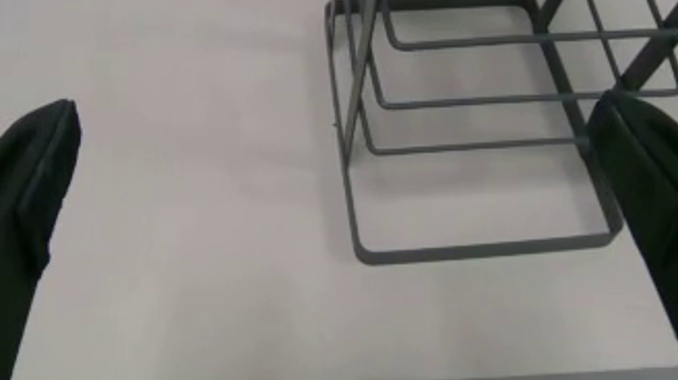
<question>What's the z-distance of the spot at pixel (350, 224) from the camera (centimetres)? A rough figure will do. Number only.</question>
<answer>31</answer>
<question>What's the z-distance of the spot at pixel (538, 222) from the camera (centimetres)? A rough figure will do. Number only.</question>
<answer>31</answer>
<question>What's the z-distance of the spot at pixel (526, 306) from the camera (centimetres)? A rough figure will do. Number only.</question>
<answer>29</answer>
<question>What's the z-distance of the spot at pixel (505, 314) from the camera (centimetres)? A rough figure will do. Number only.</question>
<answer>29</answer>
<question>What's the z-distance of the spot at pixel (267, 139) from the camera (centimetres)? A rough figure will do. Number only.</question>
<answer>33</answer>
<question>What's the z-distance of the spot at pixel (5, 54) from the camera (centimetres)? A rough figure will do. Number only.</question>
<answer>35</answer>
